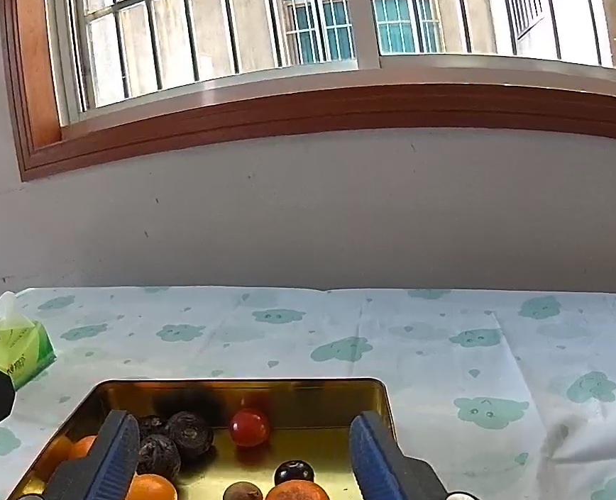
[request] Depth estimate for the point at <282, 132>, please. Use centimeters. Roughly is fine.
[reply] approximately 69 cm
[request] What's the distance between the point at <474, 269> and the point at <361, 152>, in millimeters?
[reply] approximately 257 mm
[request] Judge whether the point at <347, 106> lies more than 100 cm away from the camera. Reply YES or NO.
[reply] NO
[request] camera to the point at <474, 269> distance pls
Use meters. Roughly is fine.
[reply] approximately 0.67 m
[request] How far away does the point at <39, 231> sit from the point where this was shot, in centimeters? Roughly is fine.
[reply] approximately 88 cm
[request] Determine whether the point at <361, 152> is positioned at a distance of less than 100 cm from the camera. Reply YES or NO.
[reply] YES
